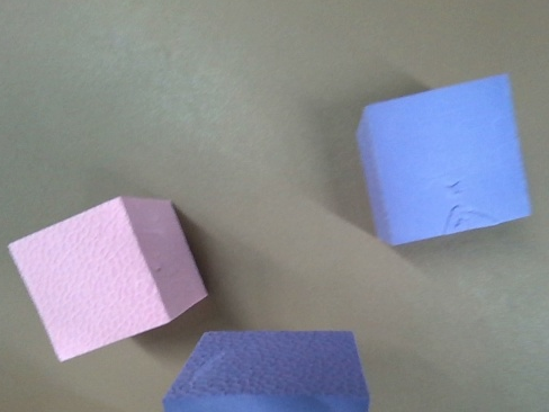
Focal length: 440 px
Query: With the wrist camera held in place, toward which side should the pink block @ column 107, row 274 be moved to centre it horizontally in the image?
Result: Right.
Query: From what you can see, is the pink block @ column 107, row 274 too wide to fit between fingers opened to 0.04 metres? Write 1 for yes and 0 for no.
Result: 1
